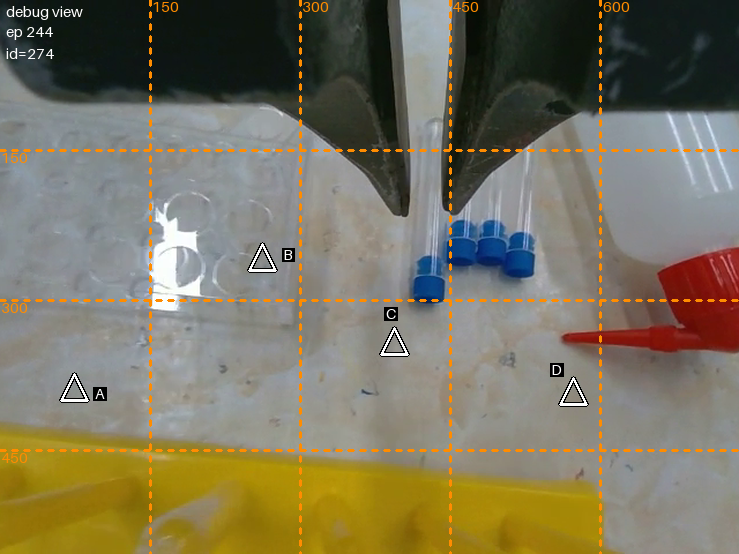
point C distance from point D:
77 millimetres
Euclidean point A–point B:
78 millimetres
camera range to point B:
200 millimetres
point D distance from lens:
200 millimetres
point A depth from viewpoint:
180 millimetres
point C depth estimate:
197 millimetres
